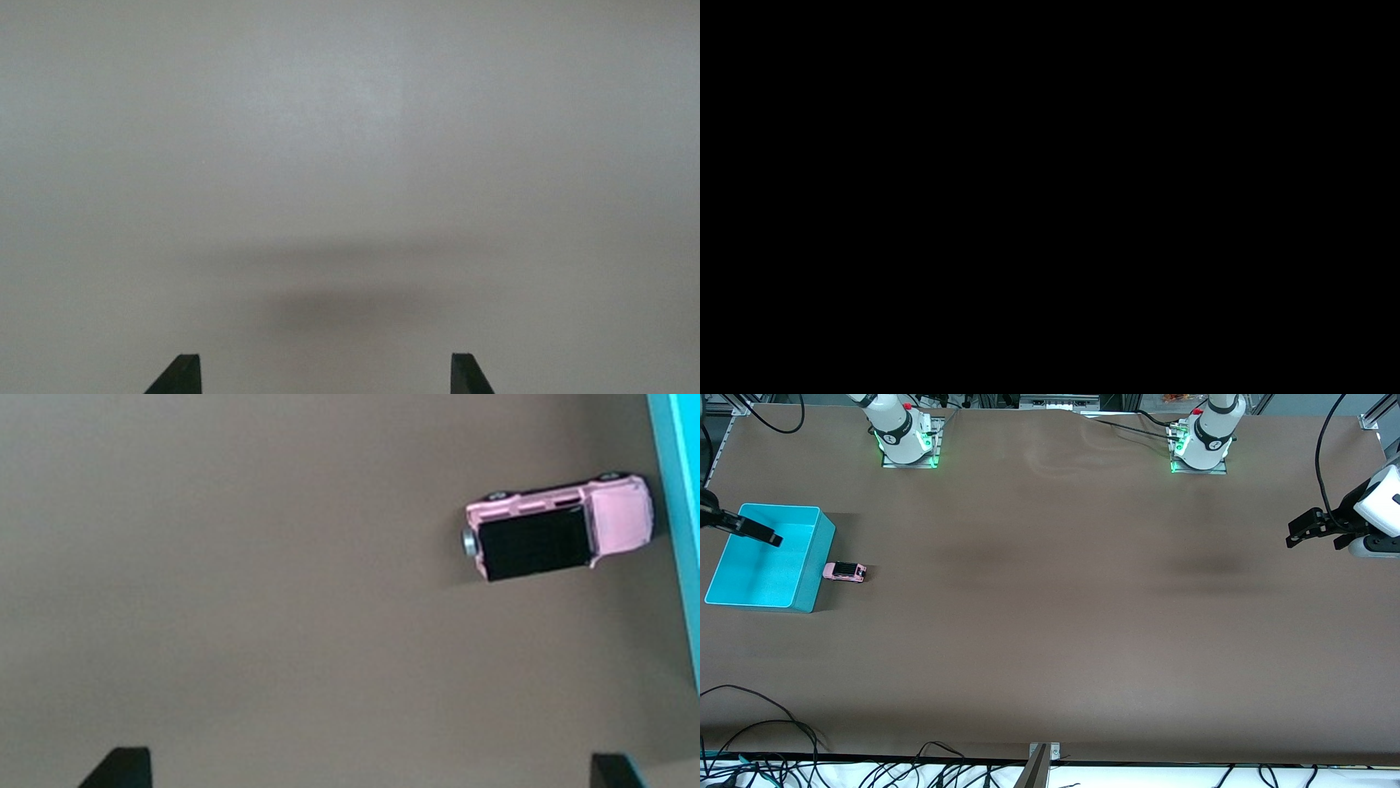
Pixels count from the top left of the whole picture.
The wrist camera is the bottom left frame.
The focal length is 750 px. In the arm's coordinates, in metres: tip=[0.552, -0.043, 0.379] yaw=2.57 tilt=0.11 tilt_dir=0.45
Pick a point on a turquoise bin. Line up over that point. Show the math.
Turquoise bin: pixel (683, 533)
Spot straight below the gripper: (437, 466)
Offset right in the picture: about 0.162 m
Offset up in the picture: about -0.034 m
Picture right, in the arm's axes = (cos(yaw), sin(yaw)) = (cos(2.57), sin(2.57)) = (-0.841, 0.541)
Picture up, in the arm's axes = (-sin(yaw), cos(yaw)) = (-0.541, -0.841)
Move = offset right * picture right + offset up * picture up = 0.162 * (-0.841, 0.541) + (-0.034) * (-0.541, -0.841) = (-0.118, 0.116) m
Target = tip + move = (0.552, -0.043) + (-0.118, 0.116) = (0.434, 0.073) m
Distance to move = sqrt((-0.118)^2 + 0.116^2) = 0.165 m
Lined up before moving (within 0.02 m)? 0.165 >= 0.02, so no
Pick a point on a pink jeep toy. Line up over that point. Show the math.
Pink jeep toy: pixel (560, 525)
Spot straight below the gripper: (437, 466)
Offset right in the picture: about 0.084 m
Offset up in the picture: about -0.032 m
Picture right, in the arm's axes = (cos(yaw), sin(yaw)) = (cos(2.57), sin(2.57)) = (-0.841, 0.541)
Picture up, in the arm's axes = (-sin(yaw), cos(yaw)) = (-0.541, -0.841)
Move = offset right * picture right + offset up * picture up = 0.084 * (-0.841, 0.541) + (-0.032) * (-0.541, -0.841) = (-0.053, 0.072) m
Target = tip + move = (0.552, -0.043) + (-0.053, 0.072) = (0.499, 0.029) m
Distance to move = sqrt((-0.053)^2 + 0.072^2) = 0.089 m
Lined up before moving (within 0.02 m)? 0.089 >= 0.02, so no
